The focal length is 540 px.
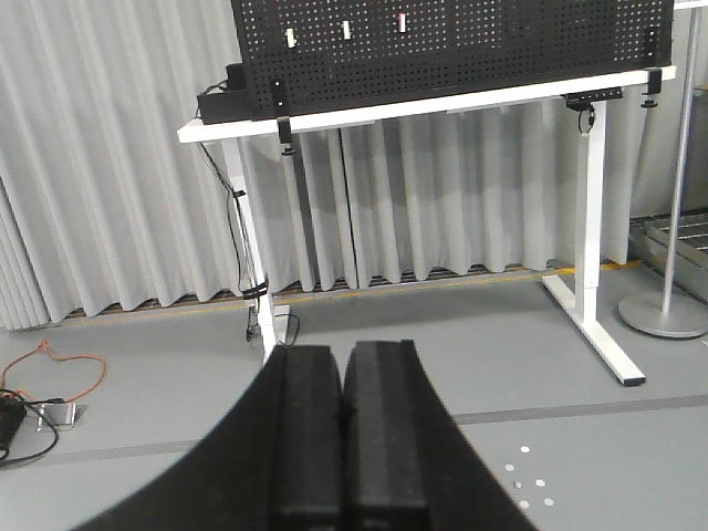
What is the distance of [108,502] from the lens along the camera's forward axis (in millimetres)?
1319

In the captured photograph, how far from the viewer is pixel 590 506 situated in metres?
1.160

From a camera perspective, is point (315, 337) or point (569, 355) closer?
point (569, 355)

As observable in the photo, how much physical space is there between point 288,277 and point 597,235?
3.826 feet

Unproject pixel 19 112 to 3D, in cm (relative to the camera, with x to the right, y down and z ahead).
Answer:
(-114.5, -46.1, 195.5)

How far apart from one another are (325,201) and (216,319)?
635 mm

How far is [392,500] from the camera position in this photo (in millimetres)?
73

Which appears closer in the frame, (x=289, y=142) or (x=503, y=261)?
(x=289, y=142)

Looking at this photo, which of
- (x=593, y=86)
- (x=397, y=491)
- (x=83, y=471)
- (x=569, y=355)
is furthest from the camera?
(x=569, y=355)

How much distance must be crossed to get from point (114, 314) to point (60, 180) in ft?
1.899

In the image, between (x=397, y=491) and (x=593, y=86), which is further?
(x=593, y=86)

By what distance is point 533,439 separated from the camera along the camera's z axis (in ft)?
4.462

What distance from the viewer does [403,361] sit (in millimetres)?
106

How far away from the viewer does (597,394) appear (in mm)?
1487

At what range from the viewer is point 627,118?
1966 mm

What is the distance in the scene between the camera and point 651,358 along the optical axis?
1.602 meters

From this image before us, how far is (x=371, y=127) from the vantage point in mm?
1961

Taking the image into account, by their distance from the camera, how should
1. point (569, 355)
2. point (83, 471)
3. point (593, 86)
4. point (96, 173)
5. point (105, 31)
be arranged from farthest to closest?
point (96, 173) > point (105, 31) > point (569, 355) > point (83, 471) > point (593, 86)

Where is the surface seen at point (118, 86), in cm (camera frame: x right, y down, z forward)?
(-80.3, -55.9, 198.2)

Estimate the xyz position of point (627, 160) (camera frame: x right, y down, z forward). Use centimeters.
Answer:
(104.7, -29.6, 201.7)

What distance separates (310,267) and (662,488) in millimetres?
1365

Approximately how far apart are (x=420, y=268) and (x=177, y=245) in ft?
3.253

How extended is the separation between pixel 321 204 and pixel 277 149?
0.861ft
